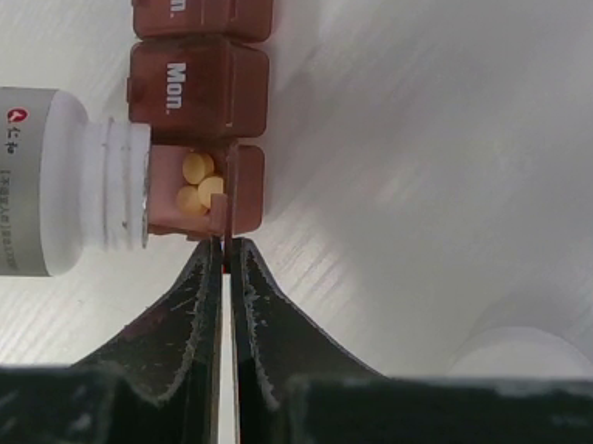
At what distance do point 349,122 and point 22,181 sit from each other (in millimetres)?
91

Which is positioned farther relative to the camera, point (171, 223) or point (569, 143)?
point (171, 223)

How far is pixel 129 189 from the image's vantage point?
147 mm

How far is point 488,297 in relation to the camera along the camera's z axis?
0.168 meters

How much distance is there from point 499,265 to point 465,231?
0.012 meters

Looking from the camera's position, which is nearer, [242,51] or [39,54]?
[242,51]

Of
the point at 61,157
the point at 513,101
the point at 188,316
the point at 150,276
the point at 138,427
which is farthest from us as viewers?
the point at 150,276

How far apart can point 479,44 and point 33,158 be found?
4.58 inches

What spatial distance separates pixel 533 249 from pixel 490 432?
0.451ft

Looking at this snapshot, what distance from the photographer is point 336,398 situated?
3.4cm

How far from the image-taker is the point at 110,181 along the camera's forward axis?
145 millimetres

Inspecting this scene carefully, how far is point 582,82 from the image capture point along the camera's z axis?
0.503ft

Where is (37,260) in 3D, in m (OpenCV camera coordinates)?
(-0.062, 0.009, 0.142)

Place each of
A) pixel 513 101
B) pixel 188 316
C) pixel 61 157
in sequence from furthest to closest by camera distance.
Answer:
pixel 513 101 > pixel 61 157 > pixel 188 316

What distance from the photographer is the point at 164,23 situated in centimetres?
16.9

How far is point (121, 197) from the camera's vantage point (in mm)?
146

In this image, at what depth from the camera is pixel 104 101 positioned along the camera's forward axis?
20.7 cm

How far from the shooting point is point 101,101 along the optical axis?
207mm

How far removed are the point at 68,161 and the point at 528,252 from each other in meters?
0.118

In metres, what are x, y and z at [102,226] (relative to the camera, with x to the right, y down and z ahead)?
(-0.048, 0.001, 0.148)

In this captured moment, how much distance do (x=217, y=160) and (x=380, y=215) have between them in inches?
1.92

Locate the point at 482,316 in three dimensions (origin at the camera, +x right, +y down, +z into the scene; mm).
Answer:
(49, 25, 169)
